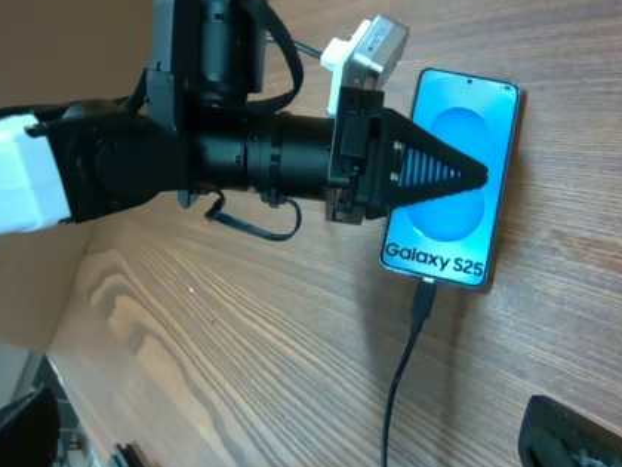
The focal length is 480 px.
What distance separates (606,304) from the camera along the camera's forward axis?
266 millimetres

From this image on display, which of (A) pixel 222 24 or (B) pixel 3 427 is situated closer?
(B) pixel 3 427

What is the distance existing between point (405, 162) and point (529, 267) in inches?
3.96

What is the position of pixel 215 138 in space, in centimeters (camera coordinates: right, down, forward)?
(-5.9, -5.8, 29.5)

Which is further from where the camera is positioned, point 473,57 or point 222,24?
point 473,57

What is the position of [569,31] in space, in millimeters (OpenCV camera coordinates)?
(172, -135, 329)

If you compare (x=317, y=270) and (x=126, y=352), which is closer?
(x=317, y=270)

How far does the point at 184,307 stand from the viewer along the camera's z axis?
56.5 centimetres

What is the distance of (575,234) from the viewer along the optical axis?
11.33 inches

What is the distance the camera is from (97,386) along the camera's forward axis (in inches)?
26.26

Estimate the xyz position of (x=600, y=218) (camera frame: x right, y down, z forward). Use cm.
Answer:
(16.5, -0.8, 28.1)

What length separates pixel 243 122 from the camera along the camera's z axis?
0.976 feet

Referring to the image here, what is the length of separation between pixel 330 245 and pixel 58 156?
238mm

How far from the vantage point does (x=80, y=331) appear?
767 millimetres

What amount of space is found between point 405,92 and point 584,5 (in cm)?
13.9

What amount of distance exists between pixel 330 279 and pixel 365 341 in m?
0.07

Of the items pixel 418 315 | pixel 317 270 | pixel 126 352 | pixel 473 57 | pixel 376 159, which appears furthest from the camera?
pixel 126 352

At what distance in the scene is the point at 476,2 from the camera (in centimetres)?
39.2

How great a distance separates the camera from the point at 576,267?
282 millimetres

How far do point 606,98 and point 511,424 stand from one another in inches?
8.03

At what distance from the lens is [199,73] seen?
282mm

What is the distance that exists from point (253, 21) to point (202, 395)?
0.37 m

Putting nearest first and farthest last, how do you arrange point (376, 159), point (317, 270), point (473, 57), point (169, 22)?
1. point (169, 22)
2. point (376, 159)
3. point (473, 57)
4. point (317, 270)
